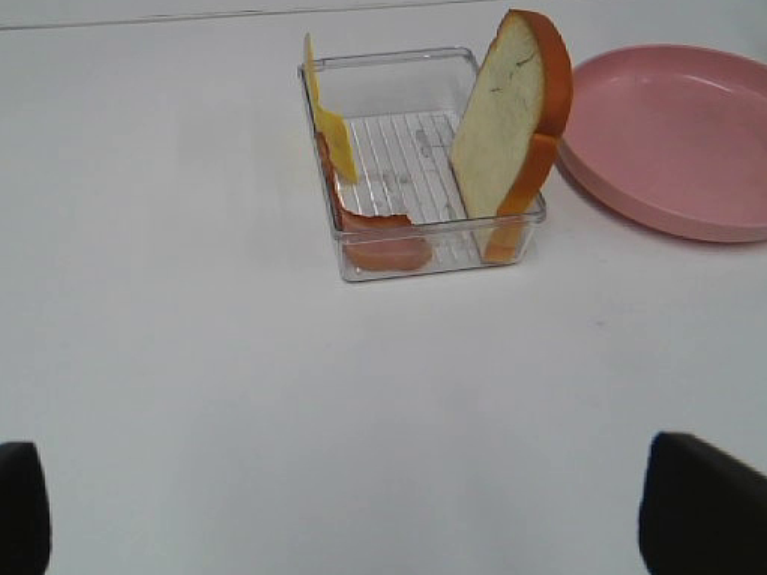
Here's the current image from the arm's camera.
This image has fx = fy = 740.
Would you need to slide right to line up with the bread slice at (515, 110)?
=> yes
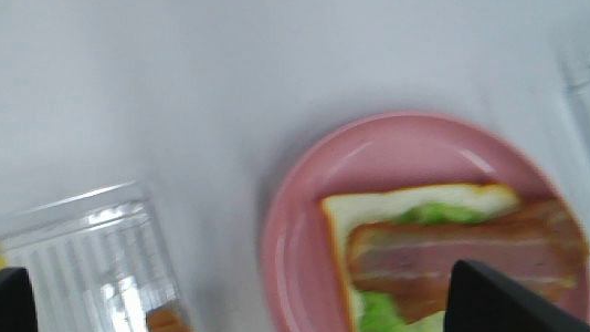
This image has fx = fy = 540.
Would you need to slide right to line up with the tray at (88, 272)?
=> no
